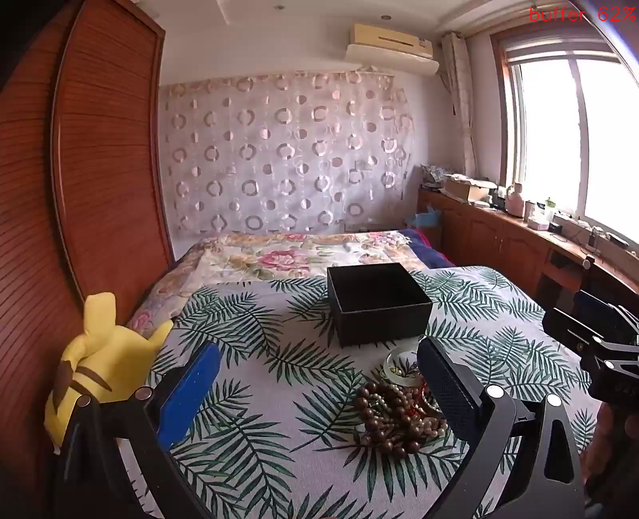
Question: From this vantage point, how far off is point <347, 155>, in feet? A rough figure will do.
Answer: 7 ft

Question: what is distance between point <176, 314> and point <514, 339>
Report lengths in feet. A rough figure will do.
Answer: 3 ft

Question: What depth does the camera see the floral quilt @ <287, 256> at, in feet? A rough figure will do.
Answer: 4 ft

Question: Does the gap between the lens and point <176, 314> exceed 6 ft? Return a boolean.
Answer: false

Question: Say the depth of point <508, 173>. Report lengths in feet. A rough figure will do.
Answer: 5 ft

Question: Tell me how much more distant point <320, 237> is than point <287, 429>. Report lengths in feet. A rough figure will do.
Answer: 4 ft

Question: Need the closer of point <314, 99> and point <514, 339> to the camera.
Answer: point <514, 339>

